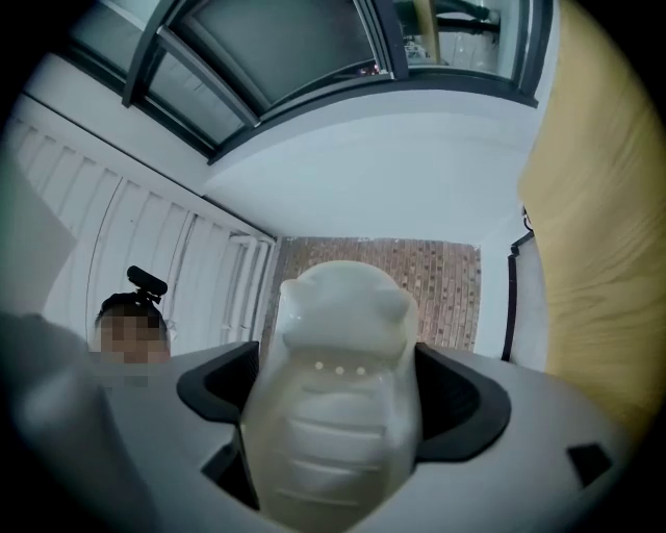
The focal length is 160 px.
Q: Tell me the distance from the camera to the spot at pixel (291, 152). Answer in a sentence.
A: The distance from the camera to the spot at pixel (291, 152) is 673 mm.
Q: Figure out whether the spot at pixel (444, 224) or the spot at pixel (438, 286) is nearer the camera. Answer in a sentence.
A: Of the two, the spot at pixel (438, 286) and the spot at pixel (444, 224), the one nearest the camera is the spot at pixel (444, 224).
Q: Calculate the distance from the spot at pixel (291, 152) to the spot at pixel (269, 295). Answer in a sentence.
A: Between the spot at pixel (291, 152) and the spot at pixel (269, 295), the distance is 1637 mm.
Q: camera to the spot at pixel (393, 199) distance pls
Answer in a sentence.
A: Seen from the camera, the spot at pixel (393, 199) lies at a depth of 910 mm.
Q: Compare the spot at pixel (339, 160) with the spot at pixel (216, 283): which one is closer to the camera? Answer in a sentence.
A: Checking the spot at pixel (339, 160) against the spot at pixel (216, 283), the one with less depth is the spot at pixel (339, 160).
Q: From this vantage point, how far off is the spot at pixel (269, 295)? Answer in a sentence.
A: The spot at pixel (269, 295) sits 1867 mm from the camera.
